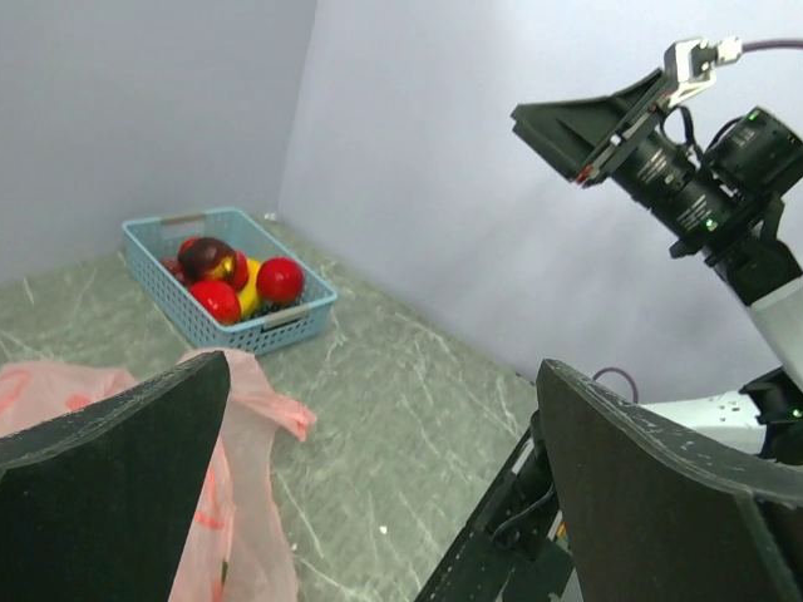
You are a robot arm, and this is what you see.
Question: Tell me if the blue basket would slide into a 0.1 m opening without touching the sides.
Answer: No.

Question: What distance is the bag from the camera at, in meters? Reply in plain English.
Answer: It's 0.483 m away.

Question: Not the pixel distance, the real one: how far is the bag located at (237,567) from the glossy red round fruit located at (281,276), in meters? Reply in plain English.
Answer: Looks like 0.457 m.

